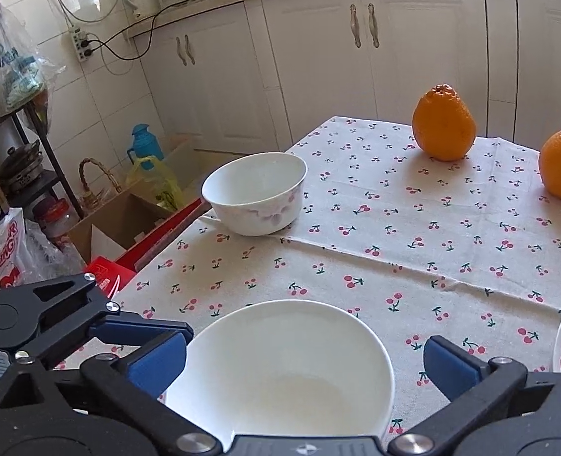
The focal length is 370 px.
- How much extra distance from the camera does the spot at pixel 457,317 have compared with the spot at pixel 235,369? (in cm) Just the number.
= 7.5
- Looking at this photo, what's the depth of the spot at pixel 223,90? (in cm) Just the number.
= 151.9
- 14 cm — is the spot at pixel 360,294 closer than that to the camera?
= No
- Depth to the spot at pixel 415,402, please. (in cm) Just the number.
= 20.7
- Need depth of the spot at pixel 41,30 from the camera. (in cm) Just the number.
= 123.5
